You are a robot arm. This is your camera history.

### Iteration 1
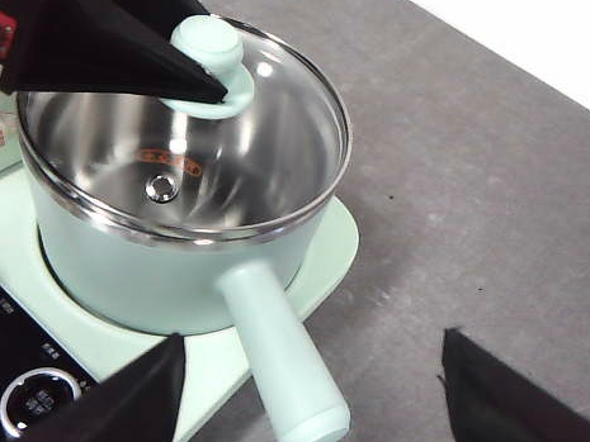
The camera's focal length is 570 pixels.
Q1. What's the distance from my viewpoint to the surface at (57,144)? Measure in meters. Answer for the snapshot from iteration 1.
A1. 0.288

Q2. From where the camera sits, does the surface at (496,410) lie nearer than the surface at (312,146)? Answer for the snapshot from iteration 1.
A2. yep


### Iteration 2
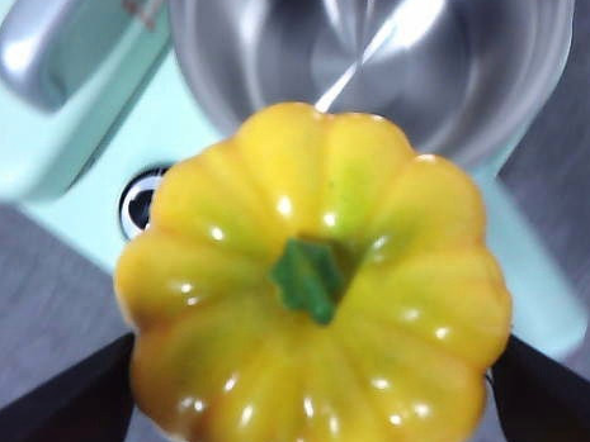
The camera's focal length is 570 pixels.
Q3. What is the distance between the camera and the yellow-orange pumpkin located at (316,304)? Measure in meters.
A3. 0.089


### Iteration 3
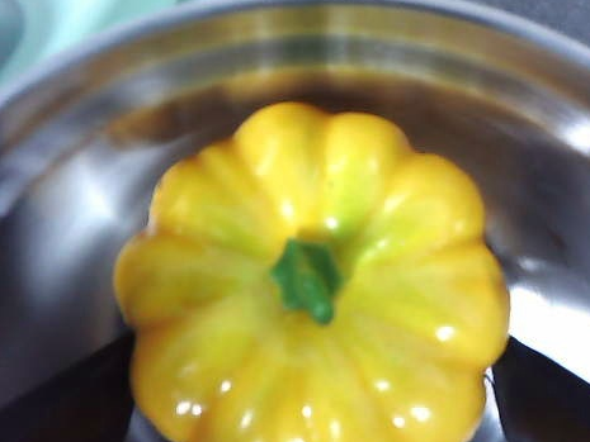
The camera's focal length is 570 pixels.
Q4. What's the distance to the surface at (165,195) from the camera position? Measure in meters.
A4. 0.103

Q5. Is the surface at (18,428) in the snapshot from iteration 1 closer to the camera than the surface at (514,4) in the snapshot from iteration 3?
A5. nope

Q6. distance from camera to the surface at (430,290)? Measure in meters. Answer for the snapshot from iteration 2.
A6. 0.095

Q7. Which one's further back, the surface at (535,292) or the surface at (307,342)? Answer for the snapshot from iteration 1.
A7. surface at (535,292)

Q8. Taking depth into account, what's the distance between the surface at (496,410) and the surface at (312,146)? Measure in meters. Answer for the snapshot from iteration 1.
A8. 0.232

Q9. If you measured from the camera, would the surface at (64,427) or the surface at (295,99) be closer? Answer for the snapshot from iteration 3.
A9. surface at (64,427)

